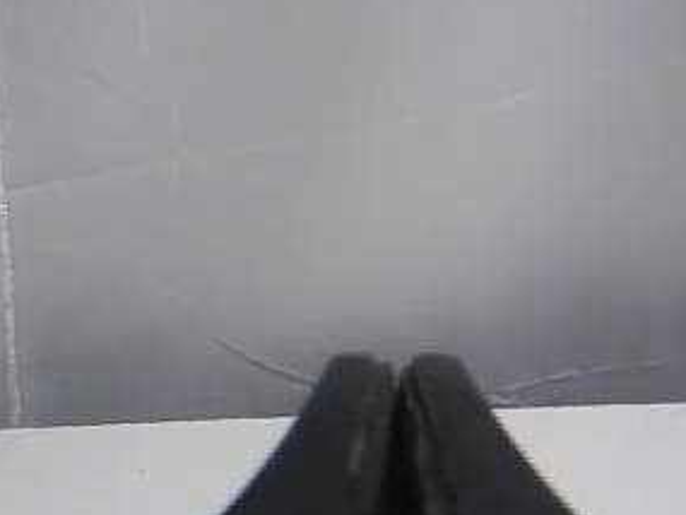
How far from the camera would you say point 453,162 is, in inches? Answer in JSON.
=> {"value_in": 31.5}
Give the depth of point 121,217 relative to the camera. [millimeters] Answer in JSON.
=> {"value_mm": 847}
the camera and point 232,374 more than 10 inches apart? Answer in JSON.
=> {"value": true}
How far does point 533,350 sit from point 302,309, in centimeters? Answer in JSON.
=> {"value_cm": 16.5}
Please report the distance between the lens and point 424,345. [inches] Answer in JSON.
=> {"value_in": 33.1}
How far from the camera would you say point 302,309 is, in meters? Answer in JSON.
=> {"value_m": 0.846}
